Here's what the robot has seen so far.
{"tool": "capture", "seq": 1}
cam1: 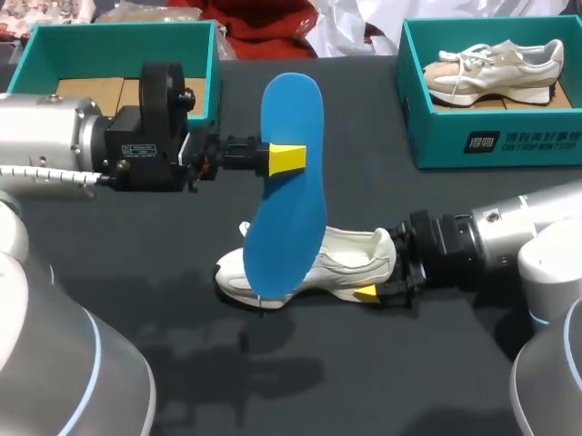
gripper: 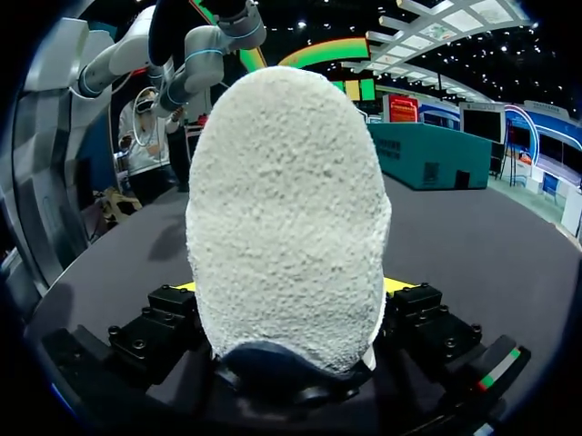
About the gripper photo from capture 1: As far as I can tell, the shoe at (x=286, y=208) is 4.9 centimeters from the camera.
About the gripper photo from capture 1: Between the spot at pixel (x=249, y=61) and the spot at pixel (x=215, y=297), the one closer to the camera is the spot at pixel (x=215, y=297).
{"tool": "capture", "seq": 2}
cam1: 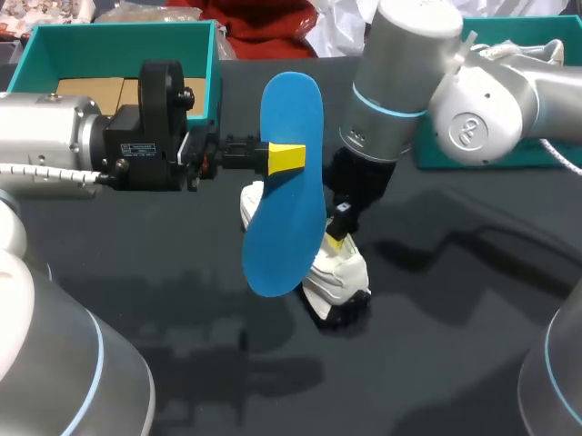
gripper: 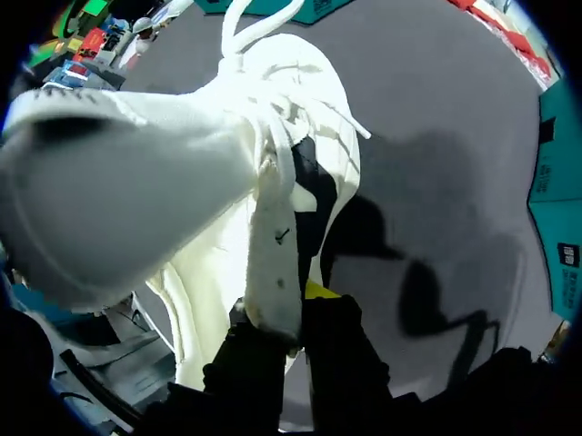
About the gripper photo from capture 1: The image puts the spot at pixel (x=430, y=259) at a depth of 15.0 centimeters.
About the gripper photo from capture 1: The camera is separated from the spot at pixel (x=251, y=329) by 4.6 centimeters.
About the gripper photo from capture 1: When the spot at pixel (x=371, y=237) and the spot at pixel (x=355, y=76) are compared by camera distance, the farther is the spot at pixel (x=355, y=76).
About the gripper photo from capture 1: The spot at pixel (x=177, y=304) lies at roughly 6.3 centimeters from the camera.
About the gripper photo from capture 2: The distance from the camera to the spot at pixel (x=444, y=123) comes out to 14.6 centimeters.
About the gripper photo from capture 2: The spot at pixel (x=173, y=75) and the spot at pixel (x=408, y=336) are 57.9 centimeters apart.
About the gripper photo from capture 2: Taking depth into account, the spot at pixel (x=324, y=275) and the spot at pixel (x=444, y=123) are 21.4 centimeters apart.
